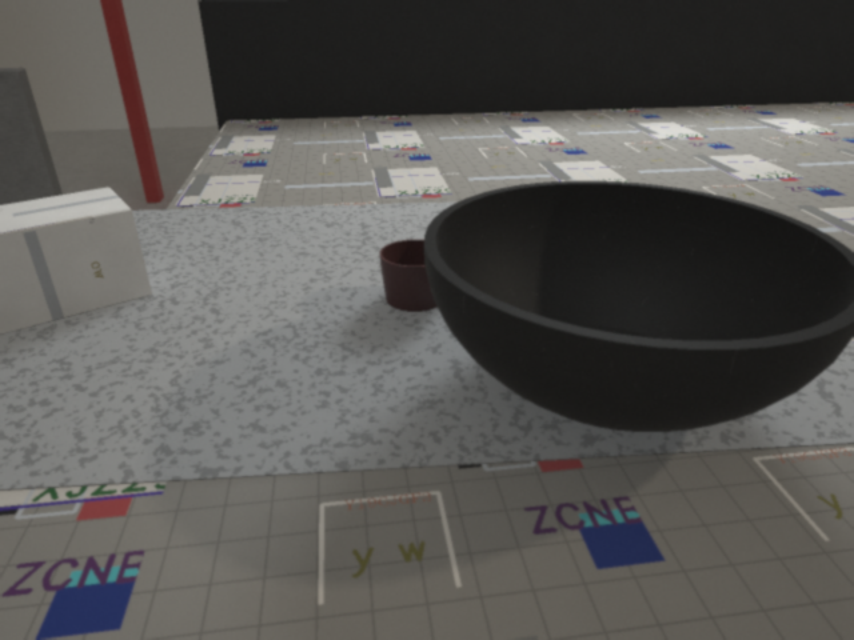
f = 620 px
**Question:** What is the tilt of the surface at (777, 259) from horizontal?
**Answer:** 75 degrees

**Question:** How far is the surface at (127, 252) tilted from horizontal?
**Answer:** 90 degrees

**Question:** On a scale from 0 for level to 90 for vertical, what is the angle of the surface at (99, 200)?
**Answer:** 0 degrees

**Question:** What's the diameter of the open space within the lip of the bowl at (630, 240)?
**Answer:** 16.1 cm

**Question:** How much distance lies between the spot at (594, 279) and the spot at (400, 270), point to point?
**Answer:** 10.4 cm

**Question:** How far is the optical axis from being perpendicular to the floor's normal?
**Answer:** 29 degrees

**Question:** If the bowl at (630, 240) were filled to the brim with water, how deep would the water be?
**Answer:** 6.3 cm

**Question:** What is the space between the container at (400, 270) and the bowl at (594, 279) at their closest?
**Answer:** 2.8 cm

